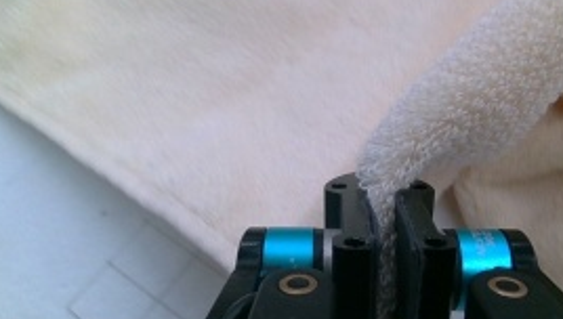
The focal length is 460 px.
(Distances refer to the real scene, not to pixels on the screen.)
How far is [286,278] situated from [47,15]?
0.220 meters

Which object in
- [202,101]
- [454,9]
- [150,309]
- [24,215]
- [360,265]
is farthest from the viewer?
[454,9]

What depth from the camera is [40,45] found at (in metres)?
0.227

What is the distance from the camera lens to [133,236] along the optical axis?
17.1 centimetres

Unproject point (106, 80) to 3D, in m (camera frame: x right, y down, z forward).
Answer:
(-0.077, -0.035, 0.213)

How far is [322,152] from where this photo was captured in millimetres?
188

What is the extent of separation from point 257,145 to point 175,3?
9.9cm

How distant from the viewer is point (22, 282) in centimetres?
16.4

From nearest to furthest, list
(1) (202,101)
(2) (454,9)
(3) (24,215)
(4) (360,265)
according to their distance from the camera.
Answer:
(4) (360,265), (3) (24,215), (1) (202,101), (2) (454,9)

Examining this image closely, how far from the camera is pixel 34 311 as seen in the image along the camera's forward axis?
15.9cm

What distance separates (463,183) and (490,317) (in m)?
0.113

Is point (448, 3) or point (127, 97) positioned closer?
point (127, 97)

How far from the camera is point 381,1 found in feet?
0.787

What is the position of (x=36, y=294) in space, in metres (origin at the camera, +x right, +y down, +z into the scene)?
(-0.083, 0.047, 0.162)

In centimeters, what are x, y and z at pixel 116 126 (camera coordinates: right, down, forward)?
(-6.8, -1.3, 19.9)

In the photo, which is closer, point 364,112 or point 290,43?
point 364,112

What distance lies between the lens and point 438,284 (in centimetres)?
7.5

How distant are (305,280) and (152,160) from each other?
131 millimetres

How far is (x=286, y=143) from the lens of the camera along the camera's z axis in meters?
0.191

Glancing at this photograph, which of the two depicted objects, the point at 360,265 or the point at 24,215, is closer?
the point at 360,265

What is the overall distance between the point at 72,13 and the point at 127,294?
0.150m

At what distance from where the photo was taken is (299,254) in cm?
8.4

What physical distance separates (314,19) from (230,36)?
43 millimetres
